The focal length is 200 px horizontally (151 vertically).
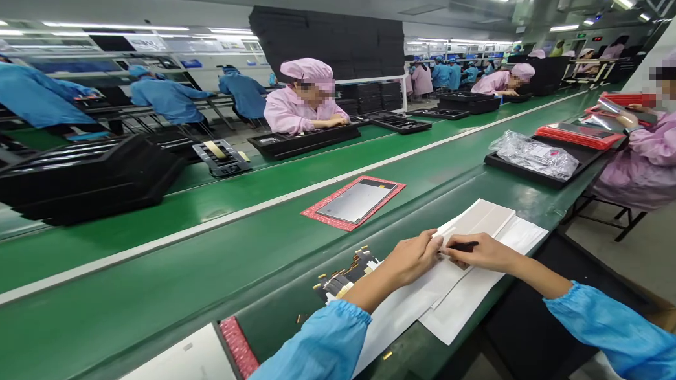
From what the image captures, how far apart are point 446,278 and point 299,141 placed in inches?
39.48

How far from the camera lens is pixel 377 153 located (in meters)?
0.97

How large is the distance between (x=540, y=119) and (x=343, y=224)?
6.912 feet

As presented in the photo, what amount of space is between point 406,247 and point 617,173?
122.2 centimetres

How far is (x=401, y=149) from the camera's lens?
0.98 metres

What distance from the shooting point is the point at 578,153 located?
0.53m

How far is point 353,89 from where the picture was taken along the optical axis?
204.6 cm

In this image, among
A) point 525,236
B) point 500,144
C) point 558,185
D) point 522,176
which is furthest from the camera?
point 500,144

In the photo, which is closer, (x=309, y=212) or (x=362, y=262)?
(x=362, y=262)

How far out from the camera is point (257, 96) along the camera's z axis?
3.92 meters

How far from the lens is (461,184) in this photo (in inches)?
22.96

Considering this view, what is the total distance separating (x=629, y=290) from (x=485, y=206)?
18.37 inches

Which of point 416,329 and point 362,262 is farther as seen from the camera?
point 362,262

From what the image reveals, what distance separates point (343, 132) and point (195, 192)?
0.69m

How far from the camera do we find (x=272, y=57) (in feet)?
6.02

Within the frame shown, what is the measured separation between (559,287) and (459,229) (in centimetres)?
21.9

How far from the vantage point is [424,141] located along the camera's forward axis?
1.02 meters

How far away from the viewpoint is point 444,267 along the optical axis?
35.5 centimetres

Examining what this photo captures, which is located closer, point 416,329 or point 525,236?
point 416,329

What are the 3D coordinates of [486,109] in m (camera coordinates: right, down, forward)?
(1.085, -0.824, 1.255)

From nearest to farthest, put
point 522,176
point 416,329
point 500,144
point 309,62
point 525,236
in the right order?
point 416,329, point 525,236, point 522,176, point 500,144, point 309,62

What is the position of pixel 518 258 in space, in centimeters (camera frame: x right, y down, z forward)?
(28.5, 15.3, 25.6)

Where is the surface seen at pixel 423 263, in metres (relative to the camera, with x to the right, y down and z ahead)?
(0.133, 0.159, 0.305)
